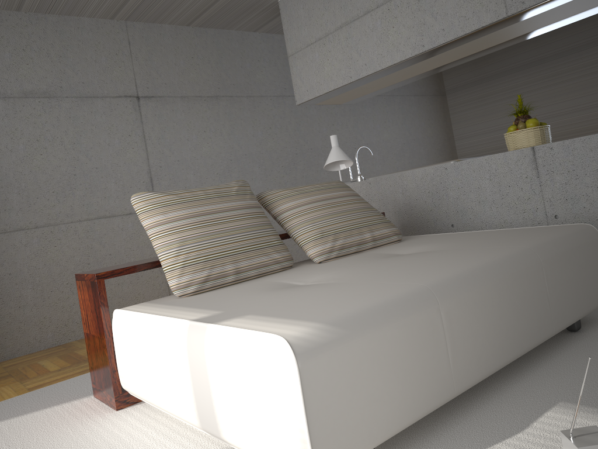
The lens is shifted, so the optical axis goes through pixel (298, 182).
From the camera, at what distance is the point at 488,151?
27.6 feet

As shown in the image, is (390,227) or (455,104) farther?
(455,104)

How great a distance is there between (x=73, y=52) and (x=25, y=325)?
8.63ft

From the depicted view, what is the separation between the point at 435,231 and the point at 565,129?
13.8 feet

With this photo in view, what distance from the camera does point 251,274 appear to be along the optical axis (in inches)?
114

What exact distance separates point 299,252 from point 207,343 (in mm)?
4695

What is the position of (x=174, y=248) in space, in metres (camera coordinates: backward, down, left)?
(-2.75, 0.35, 0.66)

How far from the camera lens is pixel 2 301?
449 centimetres

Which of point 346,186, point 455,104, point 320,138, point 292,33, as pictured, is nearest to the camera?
point 346,186

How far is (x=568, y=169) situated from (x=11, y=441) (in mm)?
3619

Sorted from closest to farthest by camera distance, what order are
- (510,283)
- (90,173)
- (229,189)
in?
(510,283), (229,189), (90,173)

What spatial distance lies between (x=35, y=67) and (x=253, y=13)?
2388 mm

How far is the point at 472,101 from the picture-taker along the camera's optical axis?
8.54m

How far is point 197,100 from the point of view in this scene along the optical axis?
5.93 metres

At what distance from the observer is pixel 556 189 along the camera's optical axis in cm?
357

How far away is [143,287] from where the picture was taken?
17.2ft

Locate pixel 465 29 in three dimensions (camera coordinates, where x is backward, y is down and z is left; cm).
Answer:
(-397, -118, -128)

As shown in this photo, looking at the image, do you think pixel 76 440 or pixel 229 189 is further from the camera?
pixel 229 189

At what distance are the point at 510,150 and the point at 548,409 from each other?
2.58 m

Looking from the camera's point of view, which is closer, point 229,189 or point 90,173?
point 229,189

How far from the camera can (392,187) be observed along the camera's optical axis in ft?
15.5

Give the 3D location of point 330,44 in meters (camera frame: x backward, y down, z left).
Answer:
(-5.15, -1.38, -0.31)

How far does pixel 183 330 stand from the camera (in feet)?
6.61
